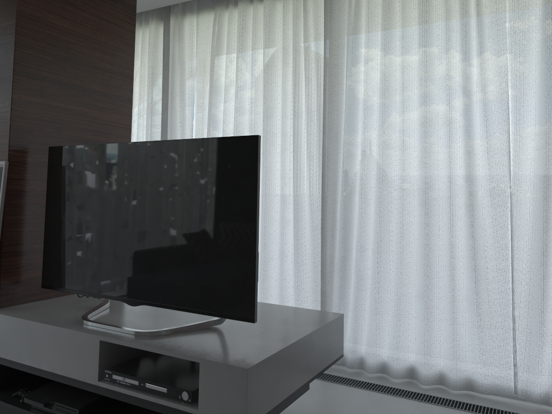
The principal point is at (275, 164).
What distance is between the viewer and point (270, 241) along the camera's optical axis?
3.29 m

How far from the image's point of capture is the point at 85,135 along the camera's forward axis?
2.71 metres

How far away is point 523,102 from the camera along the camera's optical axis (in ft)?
8.44

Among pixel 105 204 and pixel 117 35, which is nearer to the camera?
pixel 105 204

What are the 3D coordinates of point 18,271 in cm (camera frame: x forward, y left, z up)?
(235, 127, -53)

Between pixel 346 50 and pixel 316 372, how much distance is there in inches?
75.9

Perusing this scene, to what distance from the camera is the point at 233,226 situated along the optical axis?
1836 millimetres

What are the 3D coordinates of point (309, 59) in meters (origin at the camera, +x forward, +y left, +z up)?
(3.25, -0.23, 0.72)

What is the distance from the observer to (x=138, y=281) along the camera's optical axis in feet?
6.73

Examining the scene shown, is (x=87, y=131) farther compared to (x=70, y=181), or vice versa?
(x=87, y=131)

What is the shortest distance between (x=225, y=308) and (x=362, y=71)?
1.86 m

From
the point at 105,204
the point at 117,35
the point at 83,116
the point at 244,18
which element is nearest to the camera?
the point at 105,204

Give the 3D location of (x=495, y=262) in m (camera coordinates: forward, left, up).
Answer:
(2.59, -1.19, -0.54)

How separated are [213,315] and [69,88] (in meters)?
1.55

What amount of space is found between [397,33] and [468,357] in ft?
6.38

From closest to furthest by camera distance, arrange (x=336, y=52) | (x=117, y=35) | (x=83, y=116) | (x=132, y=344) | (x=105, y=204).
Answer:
(x=132, y=344) < (x=105, y=204) < (x=83, y=116) < (x=117, y=35) < (x=336, y=52)

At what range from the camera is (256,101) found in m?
3.45

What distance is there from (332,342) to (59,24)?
7.07 feet

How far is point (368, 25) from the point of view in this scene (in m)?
3.02

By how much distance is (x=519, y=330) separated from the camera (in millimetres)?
2517

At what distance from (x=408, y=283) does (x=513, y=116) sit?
44.0 inches

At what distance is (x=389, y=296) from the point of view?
2.87 m

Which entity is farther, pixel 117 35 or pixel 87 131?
pixel 117 35
